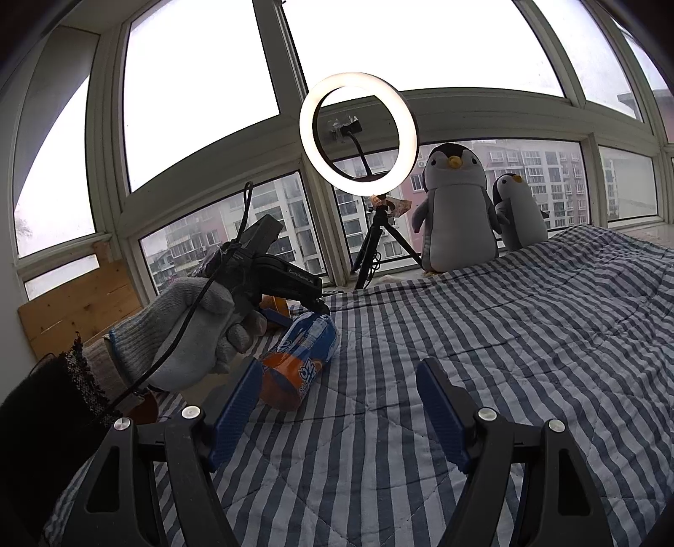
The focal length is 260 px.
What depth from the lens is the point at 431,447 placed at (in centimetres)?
16.7

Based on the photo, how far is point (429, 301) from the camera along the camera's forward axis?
1.327 ft

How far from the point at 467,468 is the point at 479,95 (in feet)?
2.373

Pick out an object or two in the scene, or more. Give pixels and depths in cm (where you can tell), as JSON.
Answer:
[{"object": "wooden board", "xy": [80, 303]}, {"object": "tripod", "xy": [380, 219], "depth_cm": 50.6}, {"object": "cup", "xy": [276, 305], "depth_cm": 43.8}]

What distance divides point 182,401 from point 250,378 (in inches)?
11.51

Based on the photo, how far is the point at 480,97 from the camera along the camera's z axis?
429 mm

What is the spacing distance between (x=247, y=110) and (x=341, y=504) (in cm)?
76.3

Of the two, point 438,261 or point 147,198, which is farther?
point 147,198

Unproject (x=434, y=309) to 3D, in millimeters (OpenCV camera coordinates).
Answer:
(147, 25, 378)

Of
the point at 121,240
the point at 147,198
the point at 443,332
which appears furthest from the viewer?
the point at 121,240

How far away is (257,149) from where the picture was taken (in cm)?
53.3

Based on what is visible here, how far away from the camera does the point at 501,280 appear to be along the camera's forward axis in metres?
0.392

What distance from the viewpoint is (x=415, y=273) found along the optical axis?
0.593m

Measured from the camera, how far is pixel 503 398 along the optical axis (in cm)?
18.3

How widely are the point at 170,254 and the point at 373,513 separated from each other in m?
0.868

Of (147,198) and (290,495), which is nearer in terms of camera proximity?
(290,495)

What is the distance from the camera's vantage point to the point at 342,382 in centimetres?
27.8

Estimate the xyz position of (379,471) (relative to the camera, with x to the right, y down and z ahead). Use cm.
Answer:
(3.1, 13.4, 16.0)
